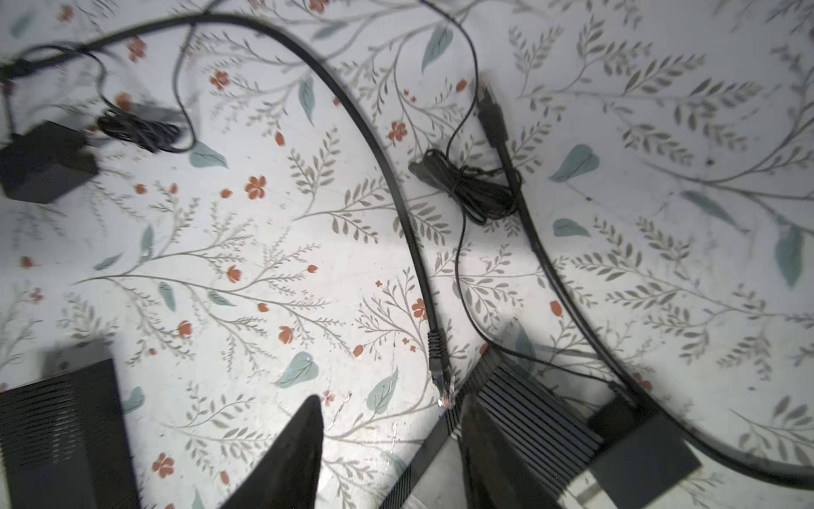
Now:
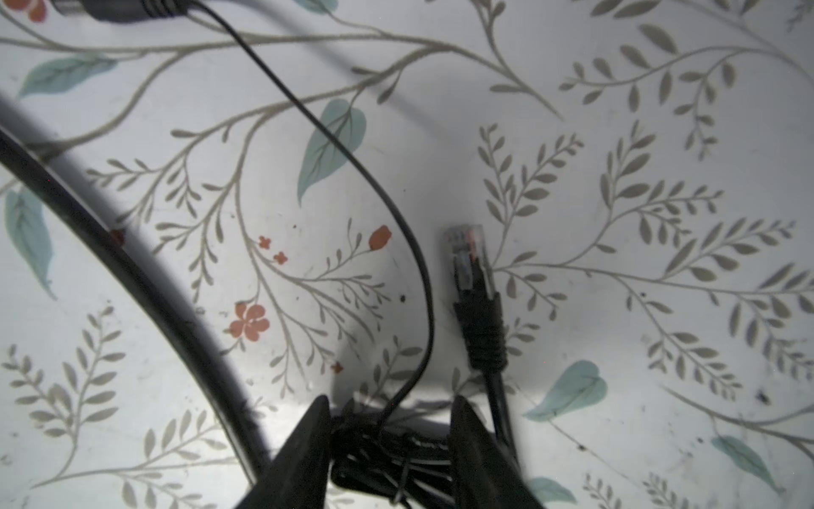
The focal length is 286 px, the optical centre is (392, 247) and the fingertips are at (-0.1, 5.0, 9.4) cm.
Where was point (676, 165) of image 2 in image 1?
[620, 33]
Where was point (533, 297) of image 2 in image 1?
[546, 109]
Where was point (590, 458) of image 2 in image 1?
[595, 206]
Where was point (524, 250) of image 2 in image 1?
[538, 85]
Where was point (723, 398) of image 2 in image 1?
[681, 164]
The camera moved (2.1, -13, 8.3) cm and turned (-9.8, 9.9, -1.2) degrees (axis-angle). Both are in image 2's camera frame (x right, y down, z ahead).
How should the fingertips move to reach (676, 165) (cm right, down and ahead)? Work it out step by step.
Same point in image 1: (620, 33)
Lens distortion: small, but non-square pixels can throw off triangulation
Depth by eye ~ 9.7 cm
Right of the camera ~ 9.6 cm
Down from the camera ~ -2.6 cm
Offset = (right, down, depth) - fingertips = (9.6, -2.6, 9.7) - (-0.1, 5.0, 9.4) = (9.7, -7.6, 0.3) cm
Between the fingers? no
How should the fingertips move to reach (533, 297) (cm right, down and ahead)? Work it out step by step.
Same point in image 1: (546, 109)
Lens distortion: small
Corrected for the turn = (546, 109) rotated by (9.8, -9.9, 1.2) degrees = (502, 60)
Disparity in y = 60 - 297 = -237 px
Pixels from centre = 60 - 247 = -187 px
Depth = (focal length * move down - pixels from centre * move ahead) / disparity = (286 * (-13) - (-187) * 8.3) / (-237) = (-3718 - (-1552.1)) / (-237) = -2165.9 / (-237) = 9.1 cm
Right of the camera = (x - centre x) * depth / focal length = (533 - 392) * 9.1 / 286 = 4.5 cm
Down from the camera = (y - centre y) * depth / focal length = (297 - 247) * 9.1 / 286 = 1.6 cm
Offset = (right, down, depth) - fingertips = (4.5, 1.6, 9.1) - (-0.1, 5.0, 9.4) = (4.6, -3.4, -0.3) cm
Between the fingers? no
